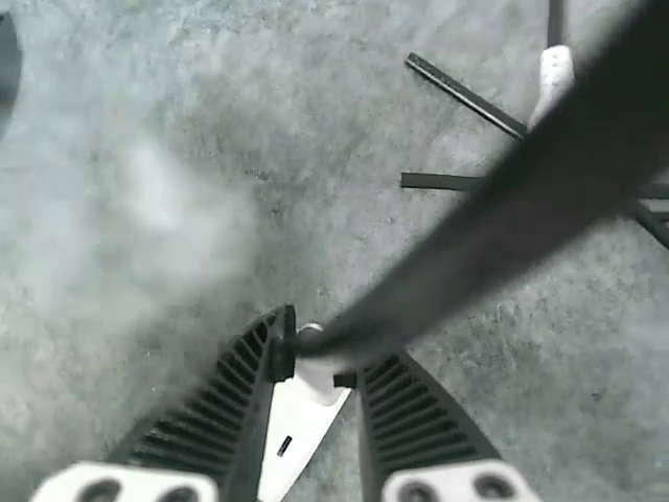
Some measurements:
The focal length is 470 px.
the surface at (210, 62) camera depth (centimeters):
20.9
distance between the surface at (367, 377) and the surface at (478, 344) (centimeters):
7.5
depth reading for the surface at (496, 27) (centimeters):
17.7
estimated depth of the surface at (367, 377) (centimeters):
10.5
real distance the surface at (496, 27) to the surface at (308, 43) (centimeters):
7.3
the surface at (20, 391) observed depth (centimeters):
18.5
